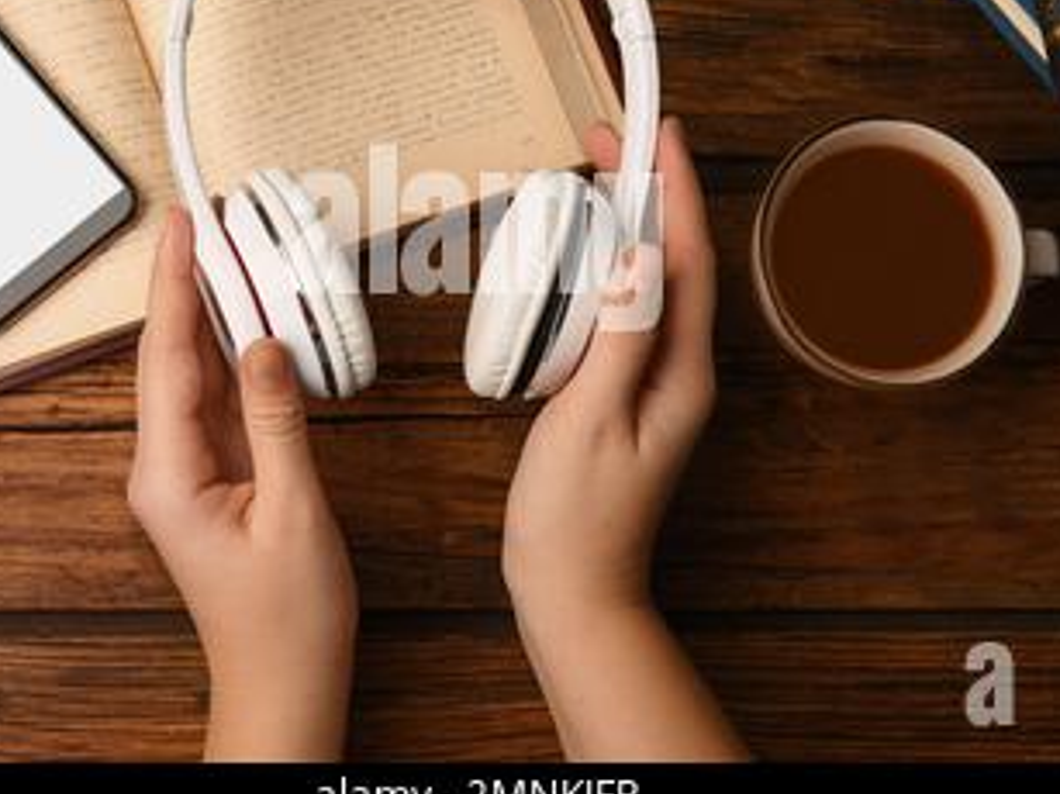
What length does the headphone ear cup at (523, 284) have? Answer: That's around 75 mm.
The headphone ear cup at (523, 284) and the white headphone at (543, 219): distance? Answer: It's about 22 mm.
